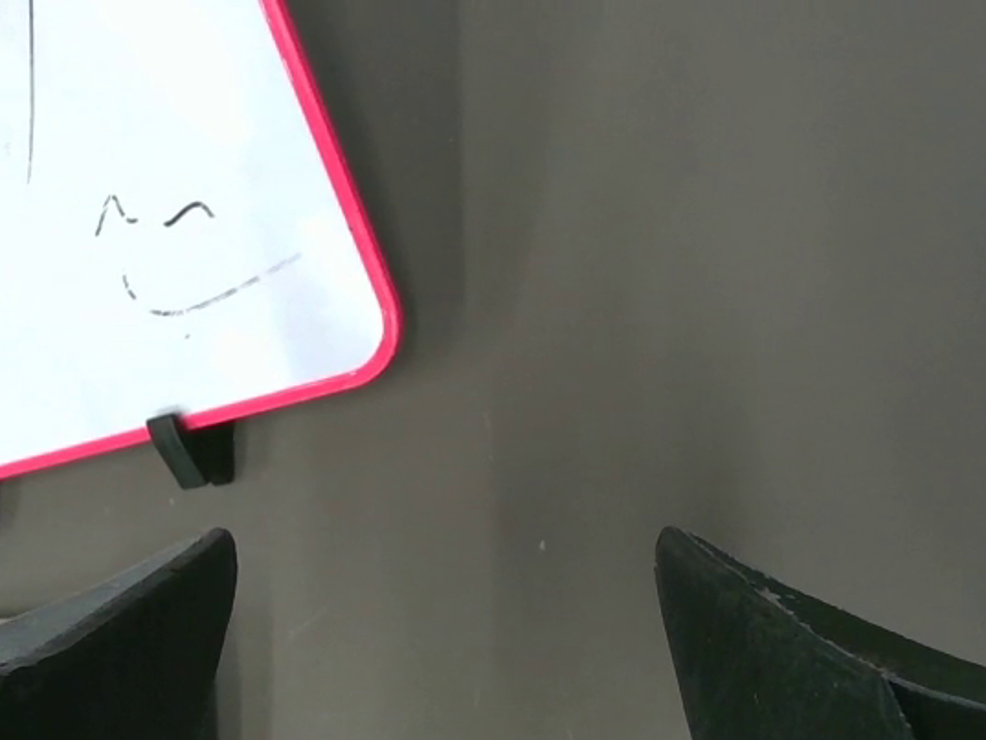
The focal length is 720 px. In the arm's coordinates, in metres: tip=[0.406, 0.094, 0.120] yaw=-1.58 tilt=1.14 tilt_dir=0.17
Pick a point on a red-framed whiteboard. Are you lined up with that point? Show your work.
Red-framed whiteboard: at (125, 237)
Where the gripper would land if it went straight down: (559, 572)
Offset right in the image ≈ -0.130 m
Offset up in the image ≈ 0.112 m
Image right, in the arm's axes = (cos(yaw), sin(yaw)) = (cos(-1.58), sin(-1.58)) = (-0.009, -1.000)
Image up, in the arm's axes = (-sin(yaw), cos(yaw)) = (1.000, -0.009)
Move = offset right × image right + offset up × image up = -0.130 × (-0.009, -1.000) + 0.112 × (1.000, -0.009) = (0.113, 0.129) m
Goal = tip + move = (0.406, 0.094) + (0.113, 0.129) = (0.519, 0.223) m
Distance to move = √(0.113² + 0.129²) = 0.171 m
Lined up (within 0.02 m)? 0.171 ≥ 0.02, so no
